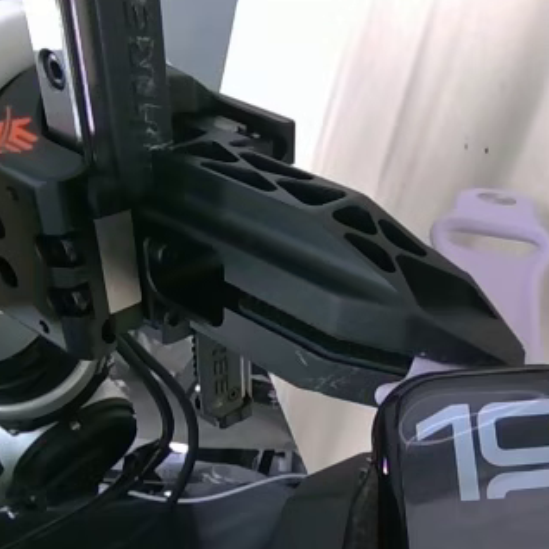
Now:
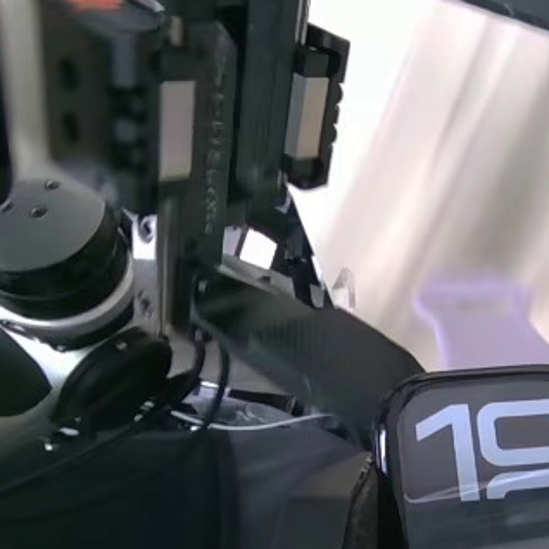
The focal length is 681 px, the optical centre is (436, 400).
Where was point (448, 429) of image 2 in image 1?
moved
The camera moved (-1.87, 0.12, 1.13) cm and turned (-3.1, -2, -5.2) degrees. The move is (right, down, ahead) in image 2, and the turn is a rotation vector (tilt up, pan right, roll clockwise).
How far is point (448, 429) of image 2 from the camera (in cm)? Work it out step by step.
In image 1: it moved, so can't triangulate
Estimated depth ≈ 9.7 cm
